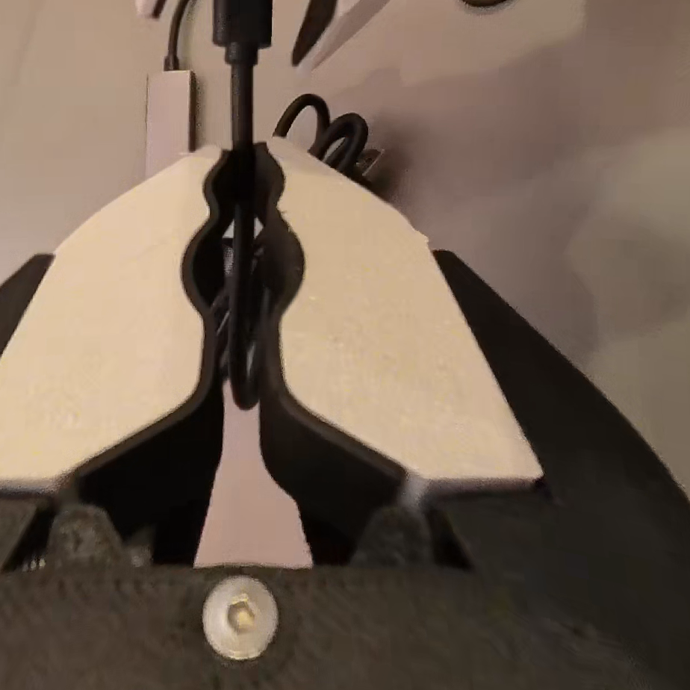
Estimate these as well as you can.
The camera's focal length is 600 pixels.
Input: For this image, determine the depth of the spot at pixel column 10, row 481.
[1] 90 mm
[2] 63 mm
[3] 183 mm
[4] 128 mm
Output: [2] 63 mm
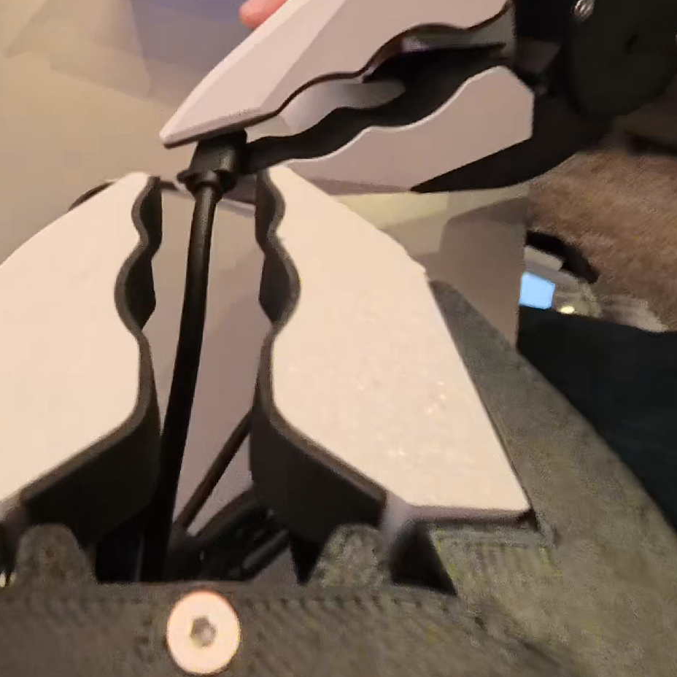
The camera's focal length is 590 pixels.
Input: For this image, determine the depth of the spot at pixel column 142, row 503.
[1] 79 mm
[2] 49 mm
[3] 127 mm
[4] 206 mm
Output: [1] 79 mm
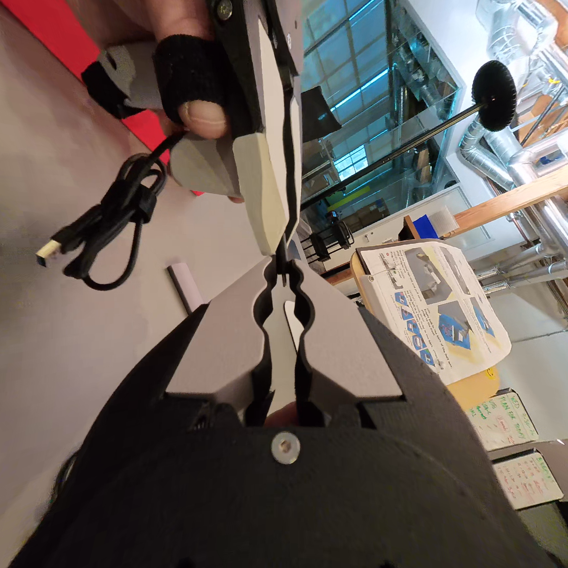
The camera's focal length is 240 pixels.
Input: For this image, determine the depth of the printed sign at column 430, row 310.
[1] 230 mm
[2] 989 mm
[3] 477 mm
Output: [3] 477 mm
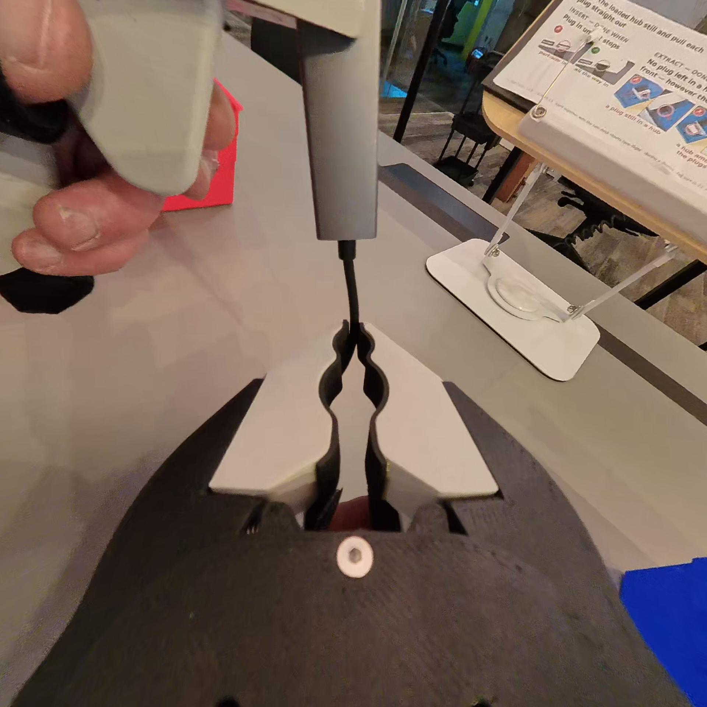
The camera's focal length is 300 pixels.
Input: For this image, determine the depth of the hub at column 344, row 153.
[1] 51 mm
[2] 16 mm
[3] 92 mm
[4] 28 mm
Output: [3] 92 mm
